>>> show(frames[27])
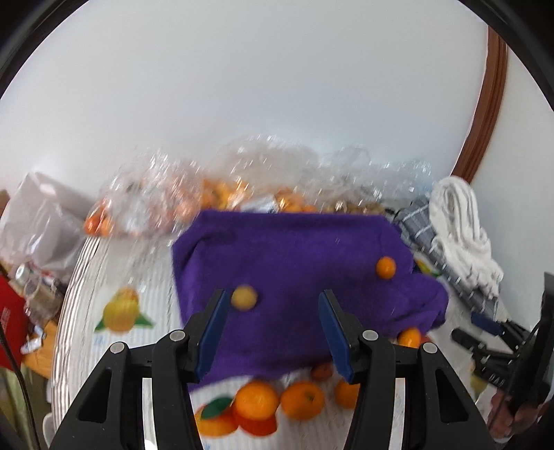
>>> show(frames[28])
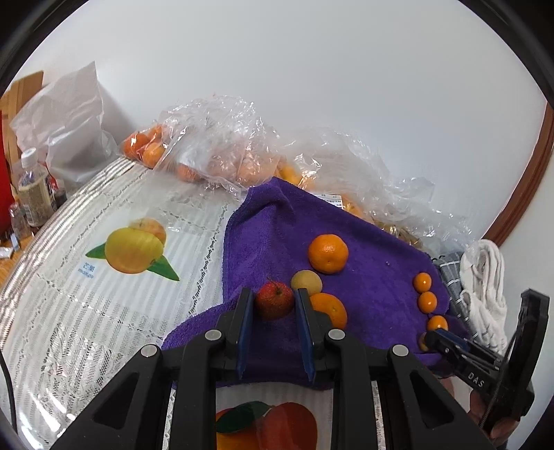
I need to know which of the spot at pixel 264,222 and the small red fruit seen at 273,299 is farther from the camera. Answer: the spot at pixel 264,222
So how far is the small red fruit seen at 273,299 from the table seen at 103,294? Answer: 12.5 cm
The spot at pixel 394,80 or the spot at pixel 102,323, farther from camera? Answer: the spot at pixel 394,80
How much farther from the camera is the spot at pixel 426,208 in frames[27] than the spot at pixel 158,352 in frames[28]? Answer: 33.0 cm
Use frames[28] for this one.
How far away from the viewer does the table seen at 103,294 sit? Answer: 11.6 cm
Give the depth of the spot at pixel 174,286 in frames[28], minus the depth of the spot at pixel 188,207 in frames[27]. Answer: -14.4 cm
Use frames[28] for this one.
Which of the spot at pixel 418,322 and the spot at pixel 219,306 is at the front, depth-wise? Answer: the spot at pixel 219,306
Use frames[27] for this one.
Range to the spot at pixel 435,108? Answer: 33.2 cm
